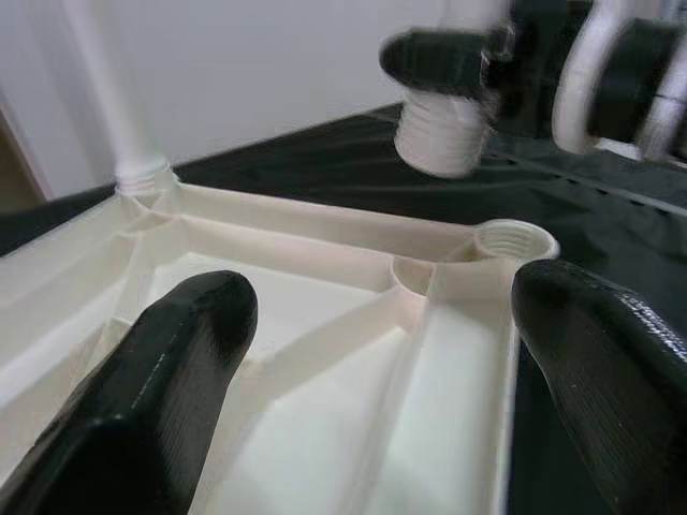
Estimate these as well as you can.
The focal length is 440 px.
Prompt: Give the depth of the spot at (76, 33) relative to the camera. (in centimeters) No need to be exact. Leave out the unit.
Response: 38

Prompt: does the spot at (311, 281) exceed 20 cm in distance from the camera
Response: yes

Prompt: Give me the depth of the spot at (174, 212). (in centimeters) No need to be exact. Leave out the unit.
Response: 40

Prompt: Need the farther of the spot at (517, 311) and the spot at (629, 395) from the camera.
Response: spot at (517, 311)

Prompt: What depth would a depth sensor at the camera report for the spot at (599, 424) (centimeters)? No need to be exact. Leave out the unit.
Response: 7

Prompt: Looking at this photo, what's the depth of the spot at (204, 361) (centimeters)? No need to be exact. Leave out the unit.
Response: 7

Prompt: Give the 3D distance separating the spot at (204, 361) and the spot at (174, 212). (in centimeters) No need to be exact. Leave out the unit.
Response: 36

